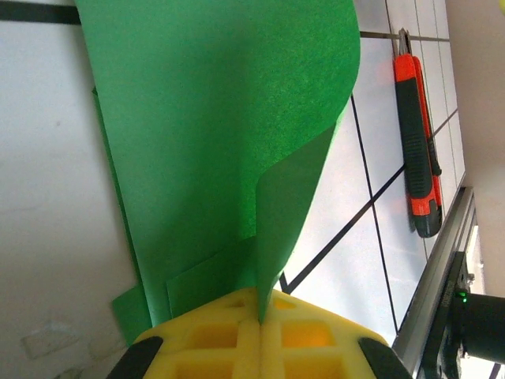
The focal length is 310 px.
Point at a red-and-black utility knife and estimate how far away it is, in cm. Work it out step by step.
Location: (423, 171)
Endpoints: (406, 32), (430, 236)
Apparent span = sqrt((430 - 406)^2 + (236 - 32)^2) = 205 px
Physical span ≈ 16.4 cm
Depth = focal length * physical span / apparent span = 310 * 16.4 / 205 = 24.8 cm
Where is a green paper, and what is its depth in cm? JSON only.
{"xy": [215, 88], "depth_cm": 9.7}
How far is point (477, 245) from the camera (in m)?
0.545
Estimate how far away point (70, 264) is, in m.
0.066
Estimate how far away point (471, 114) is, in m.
0.505
